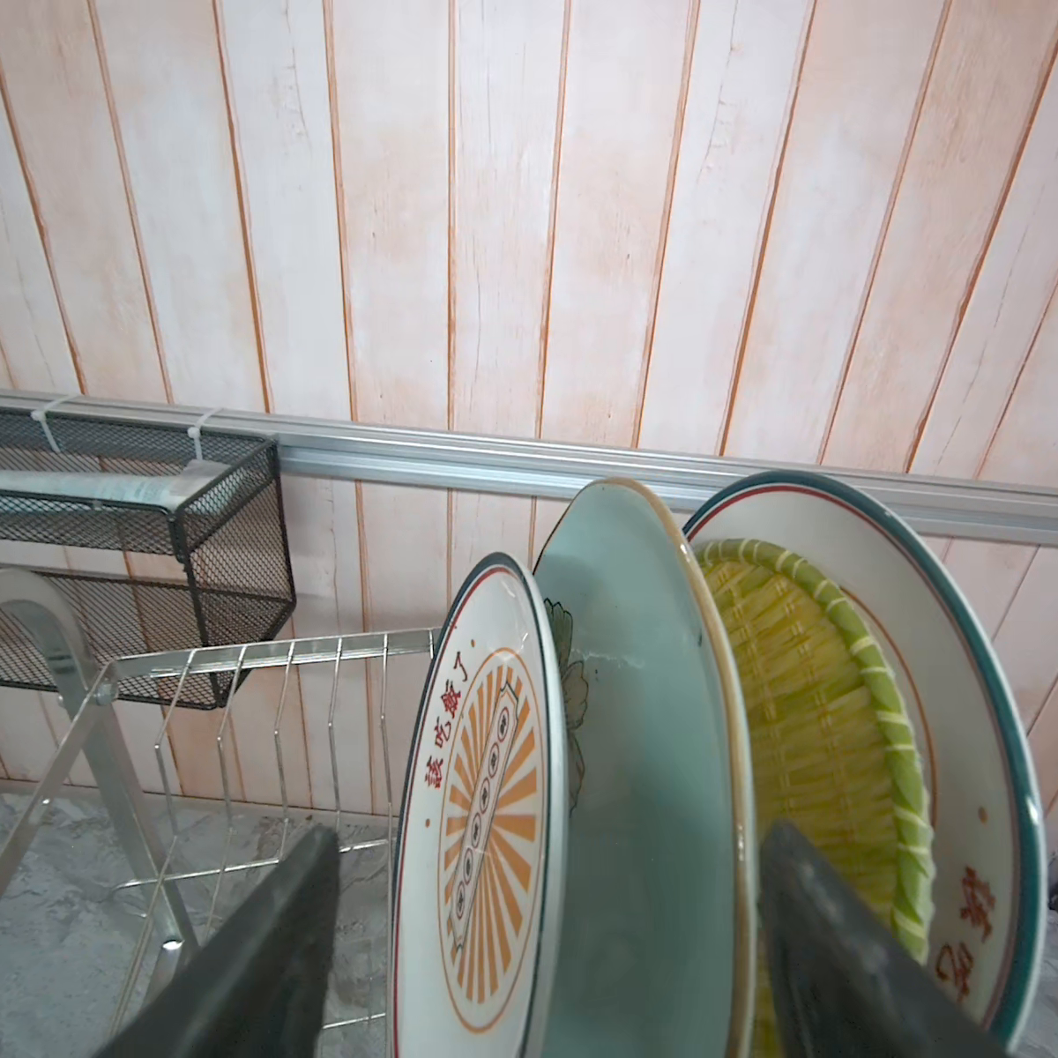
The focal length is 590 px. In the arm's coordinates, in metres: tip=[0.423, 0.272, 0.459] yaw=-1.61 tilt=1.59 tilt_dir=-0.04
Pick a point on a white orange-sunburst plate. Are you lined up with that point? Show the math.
White orange-sunburst plate: at (484, 825)
Spot straight below the gripper: (530, 1038)
Error right in the picture ≈ -0.016 m
Error up in the picture ≈ 0.079 m
Picture right, in the arm's axes = (cos(yaw), sin(yaw)) = (cos(-1.61), sin(-1.61)) = (-0.039, -0.999)
Picture up, in the arm's axes = (-sin(yaw), cos(yaw)) = (0.999, -0.039)
Move = error right * picture right + error up * picture up = -0.016 * (-0.039, -0.999) + 0.079 * (0.999, -0.039) = (0.080, 0.013) m
New position = tip + move = (0.423, 0.272) + (0.080, 0.013) = (0.503, 0.285) m
Length of the move = sqrt(0.080^2 + 0.013^2) = 0.081 m
Lined up (within 0.02 m)? 0.081 >= 0.02, so no
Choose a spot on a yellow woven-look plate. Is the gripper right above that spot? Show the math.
Yellow woven-look plate: at (815, 715)
Spot straight below the gripper: (530, 1038)
Error right in the picture ≈ 0.089 m
Error up in the picture ≈ 0.080 m
Picture right, in the arm's axes = (cos(yaw), sin(yaw)) = (cos(-1.61), sin(-1.61)) = (-0.039, -0.999)
Picture up, in the arm's axes = (-sin(yaw), cos(yaw)) = (0.999, -0.039)
Move = error right * picture right + error up * picture up = 0.089 * (-0.039, -0.999) + 0.080 * (0.999, -0.039) = (0.076, -0.092) m
New position = tip + move = (0.423, 0.272) + (0.076, -0.092) = (0.499, 0.180) m
Length of the move = sqrt(0.076^2 + (-0.092)^2) = 0.119 m
Lined up (within 0.02 m)? 0.119 >= 0.02, so no
